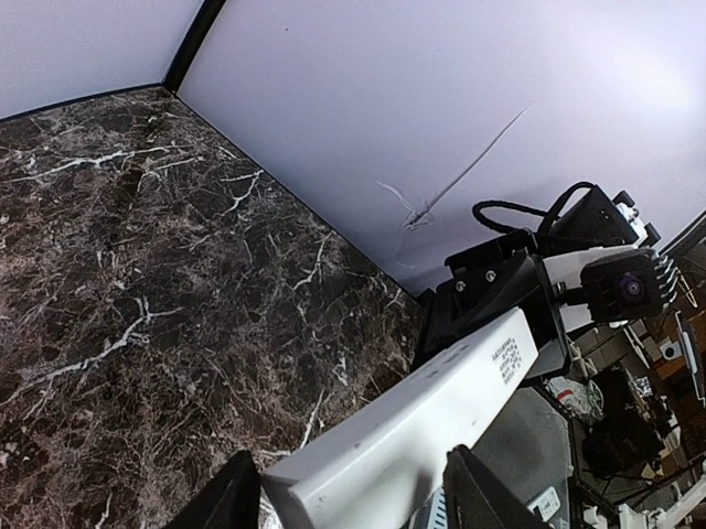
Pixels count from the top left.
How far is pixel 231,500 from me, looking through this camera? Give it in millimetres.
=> 69 mm
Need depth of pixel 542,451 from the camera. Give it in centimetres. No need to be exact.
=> 66 cm
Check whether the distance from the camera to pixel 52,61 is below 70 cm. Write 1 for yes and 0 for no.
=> 1
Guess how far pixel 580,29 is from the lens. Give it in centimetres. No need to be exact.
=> 46 cm
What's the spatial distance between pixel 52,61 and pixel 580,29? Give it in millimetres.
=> 849 mm
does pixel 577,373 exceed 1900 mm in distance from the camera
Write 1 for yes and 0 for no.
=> 1
